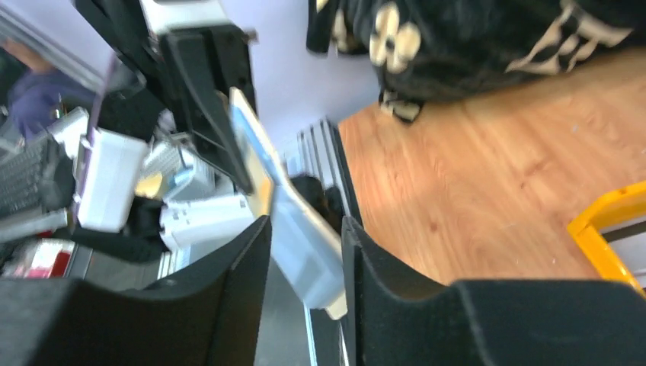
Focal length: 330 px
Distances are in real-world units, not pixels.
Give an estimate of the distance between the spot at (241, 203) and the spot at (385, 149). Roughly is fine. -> 0.31 m
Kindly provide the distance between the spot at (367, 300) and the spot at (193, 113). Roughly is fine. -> 0.23 m
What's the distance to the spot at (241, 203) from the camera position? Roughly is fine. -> 0.53 m
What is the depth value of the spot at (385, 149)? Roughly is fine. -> 0.66 m
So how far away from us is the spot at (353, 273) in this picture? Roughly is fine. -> 0.11 m
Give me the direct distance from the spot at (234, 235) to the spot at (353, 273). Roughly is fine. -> 0.45 m
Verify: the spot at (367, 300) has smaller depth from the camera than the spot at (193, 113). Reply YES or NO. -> YES
